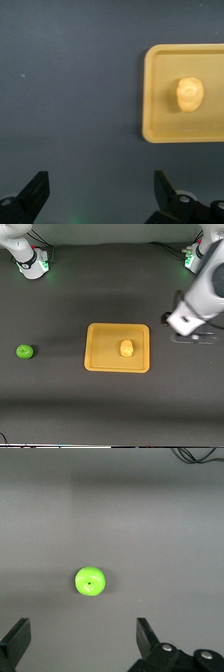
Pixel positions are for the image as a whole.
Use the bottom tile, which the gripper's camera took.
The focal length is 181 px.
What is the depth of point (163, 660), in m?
0.094
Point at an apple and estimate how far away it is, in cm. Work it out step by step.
Position in the image: (90, 581)
Endpoints: (74, 581), (105, 581)
Span in the image = 105 - 74 = 31 px
Real span ≈ 7.9 cm
Depth = focal length · real span / span in the image = 181 · 7.9 / 31 = 46.1 cm
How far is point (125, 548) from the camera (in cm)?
50.3
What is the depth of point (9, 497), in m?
0.481
